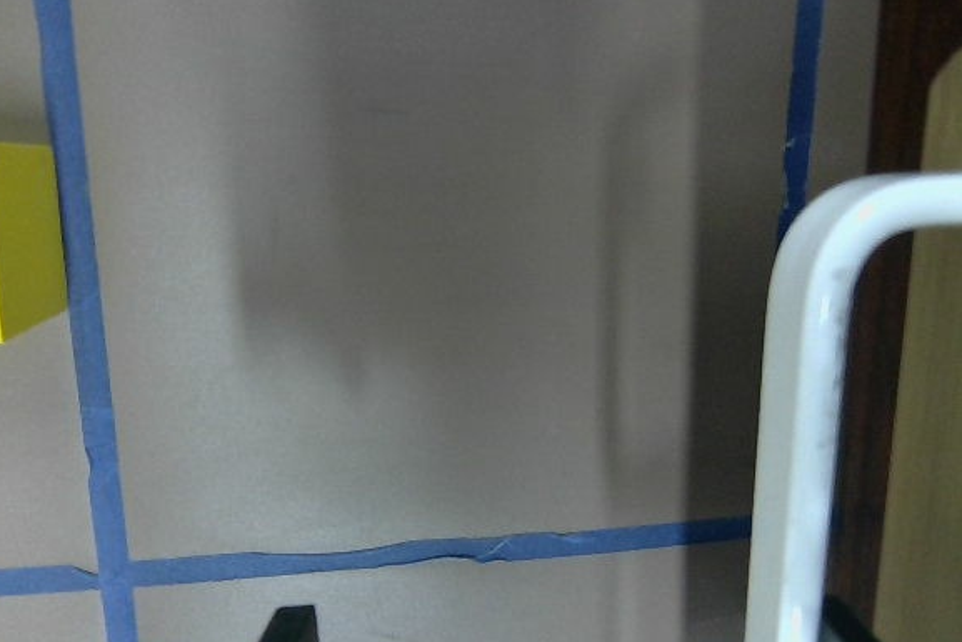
If someone looks at a mirrored copy of this photo, which side, left or right, should they search for the white handle? Format: JSON -> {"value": "left"}
Coming at the block at column 9, row 279 from the side opposite the white handle: is that the right or left in the camera image? Format: JSON -> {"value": "left"}
